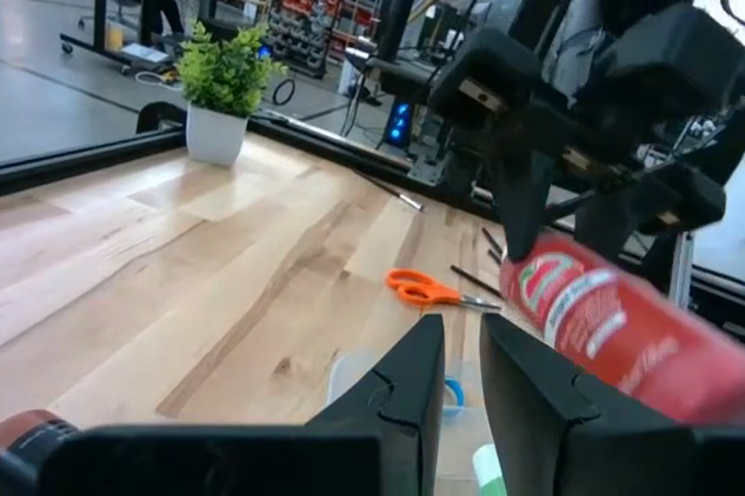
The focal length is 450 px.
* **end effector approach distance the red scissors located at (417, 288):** 31.7 cm.
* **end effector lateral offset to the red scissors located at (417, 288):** Left by 1.7 cm.
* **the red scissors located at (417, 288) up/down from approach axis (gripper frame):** Down by 13.4 cm.
